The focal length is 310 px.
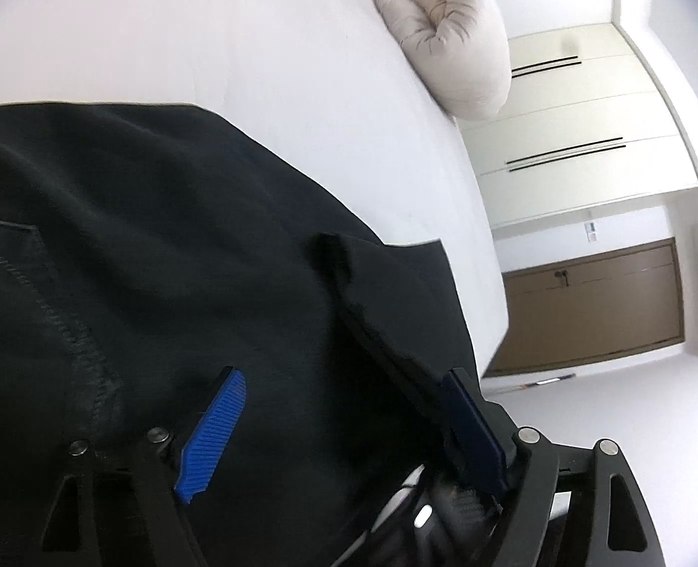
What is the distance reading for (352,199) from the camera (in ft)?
1.147

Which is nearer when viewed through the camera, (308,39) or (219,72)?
(219,72)

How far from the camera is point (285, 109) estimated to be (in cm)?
27.7

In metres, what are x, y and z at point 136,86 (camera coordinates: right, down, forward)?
(-0.143, -0.136, 0.142)

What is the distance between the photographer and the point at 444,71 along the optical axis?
2.635 feet

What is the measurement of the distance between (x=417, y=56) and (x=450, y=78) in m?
0.132

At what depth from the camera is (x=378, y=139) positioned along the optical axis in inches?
18.24

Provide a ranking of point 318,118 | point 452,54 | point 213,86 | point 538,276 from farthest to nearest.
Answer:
1. point 538,276
2. point 452,54
3. point 318,118
4. point 213,86

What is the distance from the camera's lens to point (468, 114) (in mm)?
1043

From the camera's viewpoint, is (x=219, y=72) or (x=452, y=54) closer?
(x=219, y=72)

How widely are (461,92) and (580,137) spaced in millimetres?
1729

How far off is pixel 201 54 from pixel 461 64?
924 millimetres

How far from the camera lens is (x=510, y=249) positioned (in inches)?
84.17

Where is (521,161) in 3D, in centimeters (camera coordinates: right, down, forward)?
(132.3, -95.0, 199.6)

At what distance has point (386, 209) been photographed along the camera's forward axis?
0.426m

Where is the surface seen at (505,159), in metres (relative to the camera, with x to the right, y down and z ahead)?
(1.203, -0.962, 2.047)

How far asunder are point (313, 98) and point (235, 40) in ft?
0.409

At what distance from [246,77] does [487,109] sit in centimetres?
113.4

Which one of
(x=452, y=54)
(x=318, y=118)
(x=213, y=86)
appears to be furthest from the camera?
(x=452, y=54)

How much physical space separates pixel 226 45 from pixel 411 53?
841 millimetres

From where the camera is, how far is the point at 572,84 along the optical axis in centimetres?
172.2

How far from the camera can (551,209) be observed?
188.8cm

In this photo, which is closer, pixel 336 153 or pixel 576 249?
pixel 336 153
